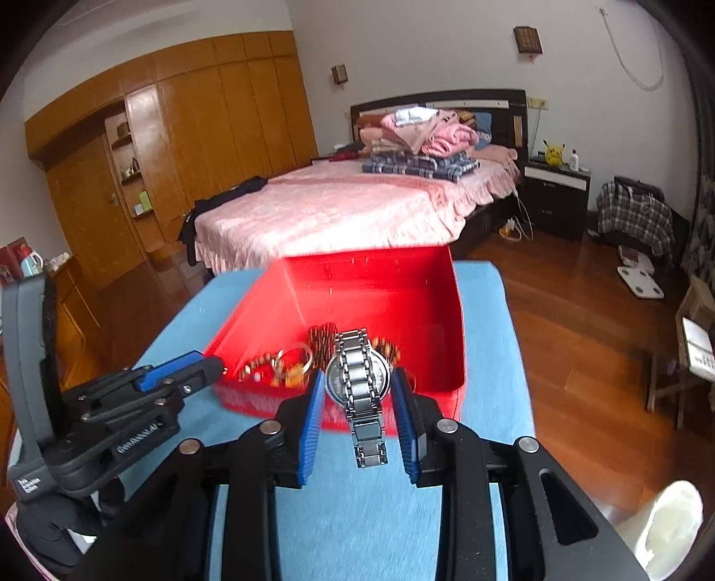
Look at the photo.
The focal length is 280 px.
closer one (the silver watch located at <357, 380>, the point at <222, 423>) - the silver watch located at <357, 380>
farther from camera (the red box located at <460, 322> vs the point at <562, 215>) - the point at <562, 215>
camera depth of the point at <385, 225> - 925mm
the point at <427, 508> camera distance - 161mm
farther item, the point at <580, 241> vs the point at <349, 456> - the point at <580, 241>
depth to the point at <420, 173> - 1221mm
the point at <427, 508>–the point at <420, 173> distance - 1353mm
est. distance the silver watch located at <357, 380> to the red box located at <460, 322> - 136mm
